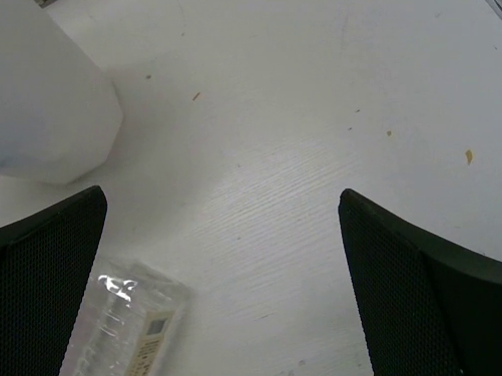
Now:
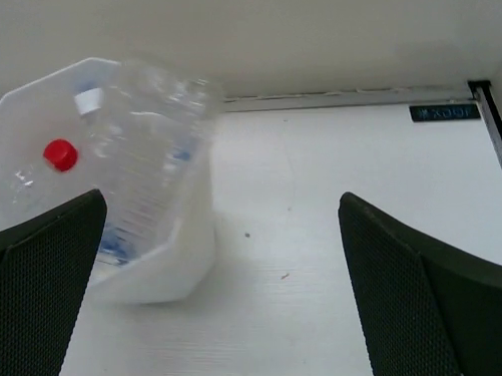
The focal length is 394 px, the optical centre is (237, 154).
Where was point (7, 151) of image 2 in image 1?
out of view
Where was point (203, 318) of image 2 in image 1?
[125, 173]
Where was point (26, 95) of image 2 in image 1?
out of view
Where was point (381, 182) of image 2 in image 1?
out of view
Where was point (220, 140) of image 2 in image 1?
[98, 2]
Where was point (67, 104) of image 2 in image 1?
out of view
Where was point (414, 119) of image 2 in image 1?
out of view
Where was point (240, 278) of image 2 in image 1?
[152, 120]
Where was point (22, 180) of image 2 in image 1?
out of view
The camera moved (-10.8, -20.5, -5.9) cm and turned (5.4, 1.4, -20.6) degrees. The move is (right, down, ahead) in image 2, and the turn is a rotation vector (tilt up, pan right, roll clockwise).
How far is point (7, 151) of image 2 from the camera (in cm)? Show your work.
Same point in image 1: out of view, so can't triangulate
Estimated depth ≈ 39.6 cm
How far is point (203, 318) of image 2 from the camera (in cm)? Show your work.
Same point in image 1: (125, 173)
Lens distortion: small
Without the rotation = (125, 173) rotated by (-5.4, -1.4, 20.6) degrees = (108, 167)
Parallax in y = 167 − 318 = -151 px
Pixels from centre = 167 − 154 = 13 px
Depth = (focal length × move down − pixels from centre × move ahead) ÷ parallax = (394 × (-20.5) − 13 × (-5.9)) ÷ (-151) = (-8077 − (-76.7)) ÷ (-151) = -8000.3 ÷ (-151) = 53.0 cm
